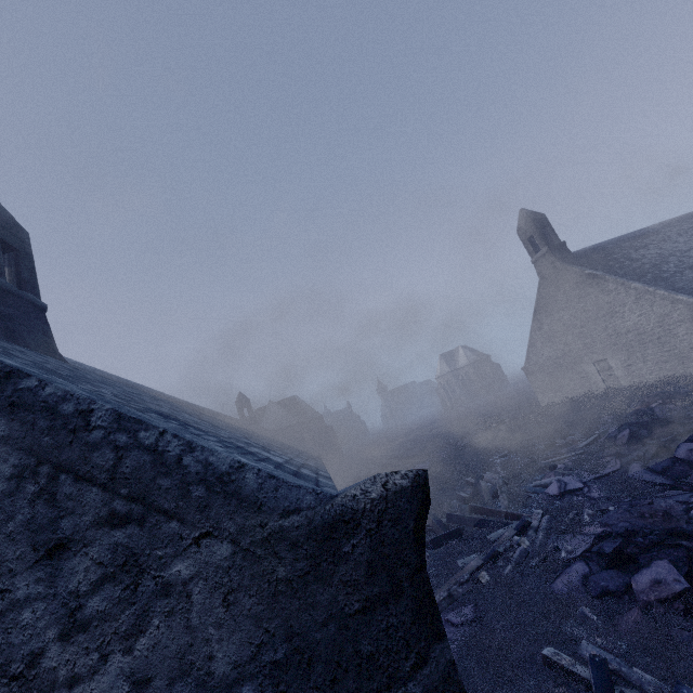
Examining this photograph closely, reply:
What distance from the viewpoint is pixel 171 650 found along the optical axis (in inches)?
55.3

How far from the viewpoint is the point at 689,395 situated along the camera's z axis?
12.3m

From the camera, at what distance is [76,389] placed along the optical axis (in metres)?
1.87

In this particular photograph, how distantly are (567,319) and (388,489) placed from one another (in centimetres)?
2548

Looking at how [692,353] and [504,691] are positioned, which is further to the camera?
[692,353]

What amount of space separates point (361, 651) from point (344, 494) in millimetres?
599

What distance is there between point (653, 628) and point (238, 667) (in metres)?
4.77

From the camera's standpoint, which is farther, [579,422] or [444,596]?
[579,422]

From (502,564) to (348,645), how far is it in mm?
6444

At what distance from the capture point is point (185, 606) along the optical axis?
1.44 metres

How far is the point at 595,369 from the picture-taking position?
21922mm

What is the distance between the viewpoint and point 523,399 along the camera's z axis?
38.1m

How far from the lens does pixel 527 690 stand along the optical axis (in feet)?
12.1

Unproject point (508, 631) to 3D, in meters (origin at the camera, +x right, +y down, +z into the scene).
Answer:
(2.15, 3.80, 4.61)

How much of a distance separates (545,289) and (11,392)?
26.9 meters

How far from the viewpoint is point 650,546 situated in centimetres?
470

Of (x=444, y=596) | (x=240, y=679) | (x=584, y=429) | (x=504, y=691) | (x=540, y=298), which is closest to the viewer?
(x=240, y=679)

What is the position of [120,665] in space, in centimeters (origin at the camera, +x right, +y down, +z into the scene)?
(-90, 128, 139)

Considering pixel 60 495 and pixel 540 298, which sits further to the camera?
pixel 540 298

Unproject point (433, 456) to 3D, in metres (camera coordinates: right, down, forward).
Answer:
(5.42, 6.83, 21.53)

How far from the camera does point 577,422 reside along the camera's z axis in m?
16.9

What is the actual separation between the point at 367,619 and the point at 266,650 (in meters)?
0.43

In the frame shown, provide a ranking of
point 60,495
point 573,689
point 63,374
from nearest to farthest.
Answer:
1. point 60,495
2. point 573,689
3. point 63,374
